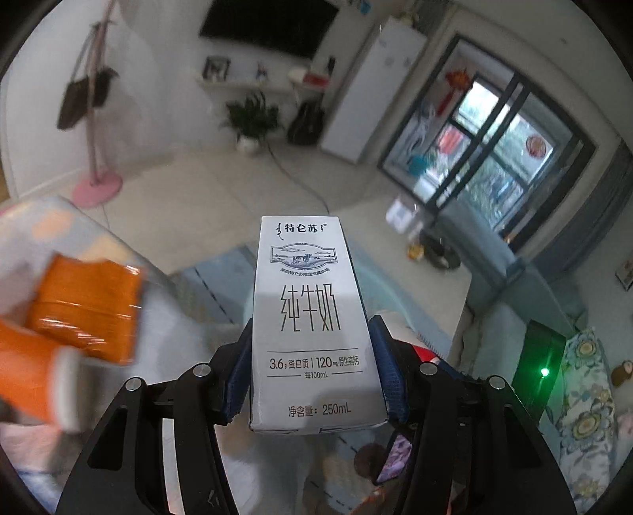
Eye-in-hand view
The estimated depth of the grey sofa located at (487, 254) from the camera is 1.34 m.
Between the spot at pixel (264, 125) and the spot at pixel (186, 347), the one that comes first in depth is the spot at pixel (186, 347).
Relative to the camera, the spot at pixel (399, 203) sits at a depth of 1.33 m.
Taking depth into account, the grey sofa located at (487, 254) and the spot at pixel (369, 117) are 1.73 m apart.
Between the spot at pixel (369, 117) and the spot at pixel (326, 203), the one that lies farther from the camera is the spot at pixel (369, 117).
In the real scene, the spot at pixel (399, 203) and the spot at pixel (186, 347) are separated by 1.37 m, point to point.
